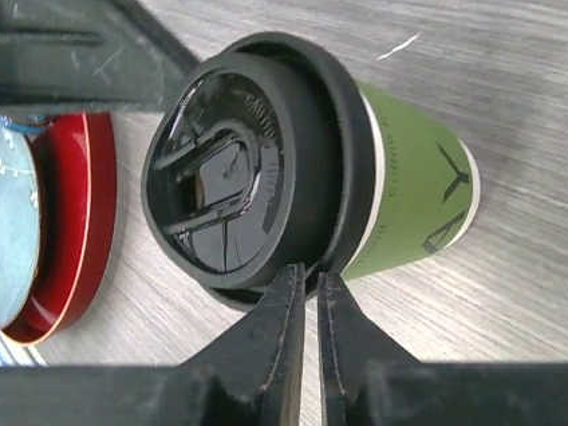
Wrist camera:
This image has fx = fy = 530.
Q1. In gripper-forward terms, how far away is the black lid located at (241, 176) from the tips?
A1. roughly 25mm

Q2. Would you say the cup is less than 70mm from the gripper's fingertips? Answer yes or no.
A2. yes

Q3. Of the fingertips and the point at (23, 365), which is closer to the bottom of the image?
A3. the point at (23, 365)

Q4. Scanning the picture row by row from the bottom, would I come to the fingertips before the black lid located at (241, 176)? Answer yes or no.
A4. yes

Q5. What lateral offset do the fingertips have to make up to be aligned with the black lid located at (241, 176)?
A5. left: 20mm

